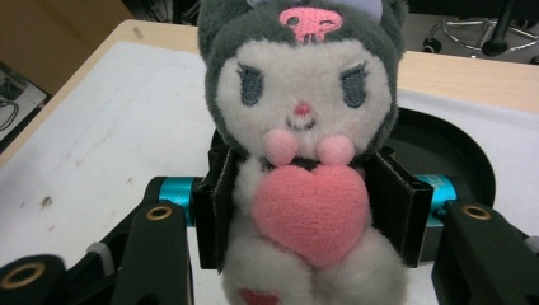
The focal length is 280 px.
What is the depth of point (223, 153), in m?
0.092
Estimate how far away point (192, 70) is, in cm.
47.8
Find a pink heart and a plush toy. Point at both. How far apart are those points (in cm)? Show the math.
Pink heart: at (309, 212), depth ≈ 6.8 cm
Plush toy: at (301, 55), depth ≈ 7.2 cm
Difference in the image plane ≈ 4.0 cm
Depth difference = 7.2 − 6.8 = 0.4 cm
Total distance = √(difference in the image plane² + depth difference²) = √(4.0² + 0.4²) = 4.0 cm
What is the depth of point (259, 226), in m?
0.075
